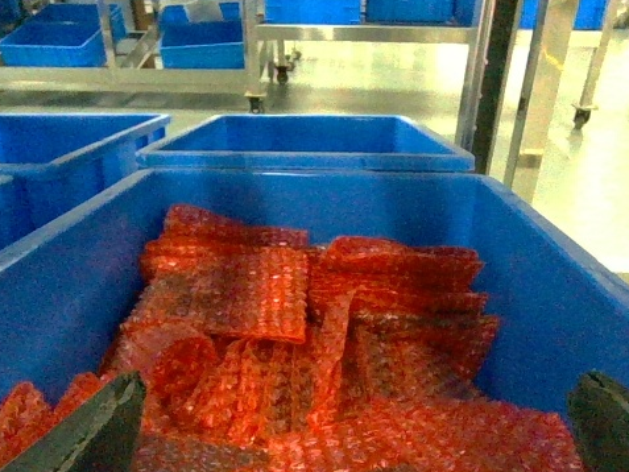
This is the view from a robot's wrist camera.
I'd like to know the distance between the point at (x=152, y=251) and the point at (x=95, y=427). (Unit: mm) roughly 413 mm
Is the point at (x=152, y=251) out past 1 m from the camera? no
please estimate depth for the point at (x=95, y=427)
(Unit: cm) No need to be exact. Depth: 8 cm.
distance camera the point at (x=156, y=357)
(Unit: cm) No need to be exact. The camera is 32 cm from the point at (x=156, y=357).
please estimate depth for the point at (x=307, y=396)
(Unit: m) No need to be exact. The depth is 0.32 m.
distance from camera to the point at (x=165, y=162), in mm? It's about 544 mm away.
